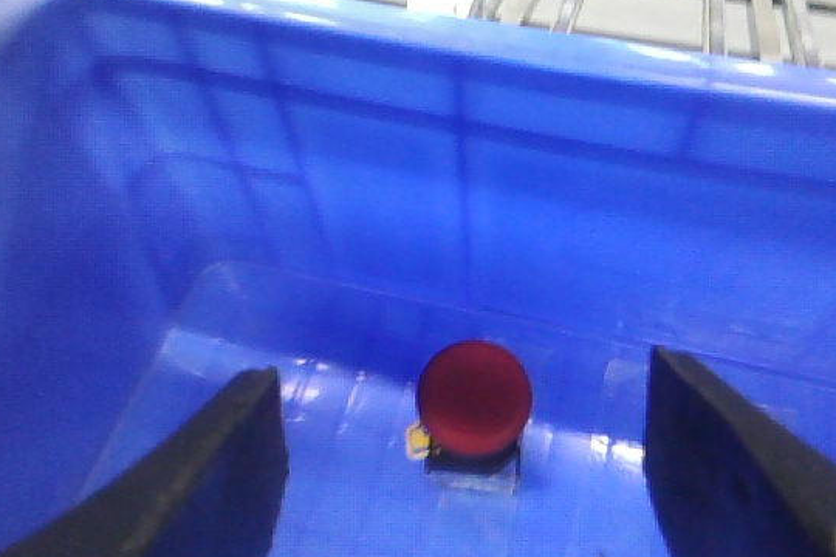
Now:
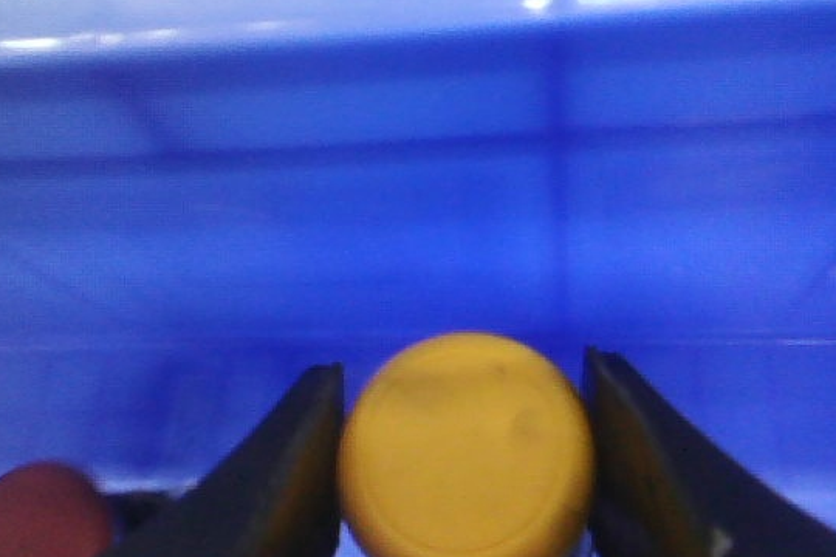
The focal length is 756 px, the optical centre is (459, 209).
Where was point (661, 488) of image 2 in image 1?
on the gripper
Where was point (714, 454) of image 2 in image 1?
on the gripper
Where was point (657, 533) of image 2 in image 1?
on the gripper
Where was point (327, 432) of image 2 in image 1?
on the gripper
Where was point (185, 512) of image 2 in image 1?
on the gripper
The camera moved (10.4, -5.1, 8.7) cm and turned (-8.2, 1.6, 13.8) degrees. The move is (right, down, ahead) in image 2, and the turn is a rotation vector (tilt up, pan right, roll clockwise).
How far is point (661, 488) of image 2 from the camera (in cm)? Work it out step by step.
Match in image 1: it moves with the camera, so can't triangulate
Estimated depth ~ 8.0 cm
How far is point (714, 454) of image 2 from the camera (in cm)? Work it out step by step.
Match in image 1: it moves with the camera, so can't triangulate
Estimated depth ~ 8.5 cm
